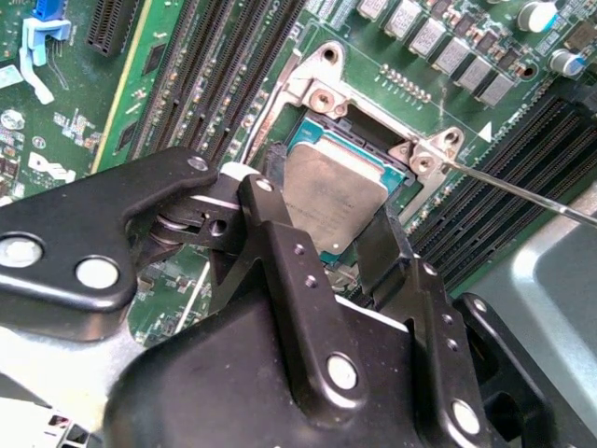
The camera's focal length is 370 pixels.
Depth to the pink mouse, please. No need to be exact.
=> Not in view
Give a pixel on the cpu, and its distance along the optical axis in inches.
=> (336, 191), 6 in
